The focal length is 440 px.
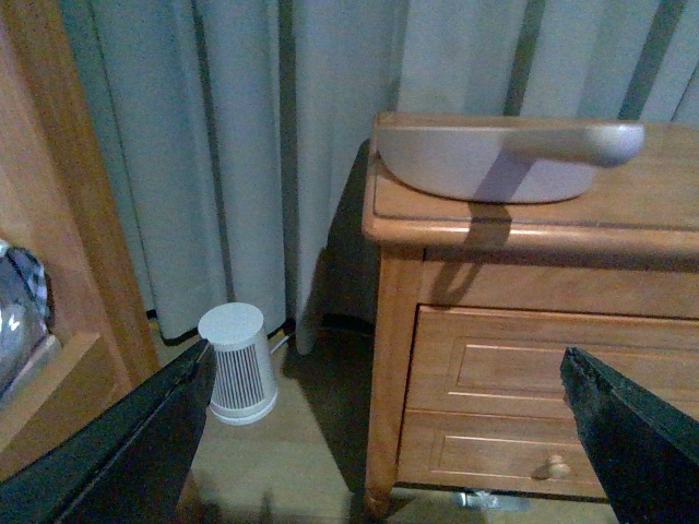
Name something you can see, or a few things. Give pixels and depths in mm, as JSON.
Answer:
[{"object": "small white slatted bin", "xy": [239, 361], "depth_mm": 722}, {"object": "knob", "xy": [556, 469], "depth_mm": 516}]

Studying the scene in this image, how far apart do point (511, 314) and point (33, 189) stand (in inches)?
15.88

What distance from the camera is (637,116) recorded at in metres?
0.648

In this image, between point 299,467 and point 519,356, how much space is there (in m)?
0.436

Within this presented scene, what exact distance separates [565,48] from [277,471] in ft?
2.472

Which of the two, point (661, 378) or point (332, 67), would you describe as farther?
point (332, 67)

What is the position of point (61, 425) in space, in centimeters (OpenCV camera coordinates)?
(-21.6, 11.8, 32.5)

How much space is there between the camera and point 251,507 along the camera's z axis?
2.104ft

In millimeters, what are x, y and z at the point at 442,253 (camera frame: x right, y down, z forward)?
(80, -12, 373)

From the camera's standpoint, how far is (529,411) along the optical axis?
0.470 meters

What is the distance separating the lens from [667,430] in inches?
2.89

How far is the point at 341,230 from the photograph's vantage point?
2.691 feet

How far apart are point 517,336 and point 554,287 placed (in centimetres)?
6.1

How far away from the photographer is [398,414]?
0.488 meters

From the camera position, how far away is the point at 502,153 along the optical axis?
350 millimetres

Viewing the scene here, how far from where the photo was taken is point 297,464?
2.317 ft

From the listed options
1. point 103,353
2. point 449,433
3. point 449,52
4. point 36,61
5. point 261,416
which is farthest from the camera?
point 261,416

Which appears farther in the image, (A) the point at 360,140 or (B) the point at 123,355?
(A) the point at 360,140
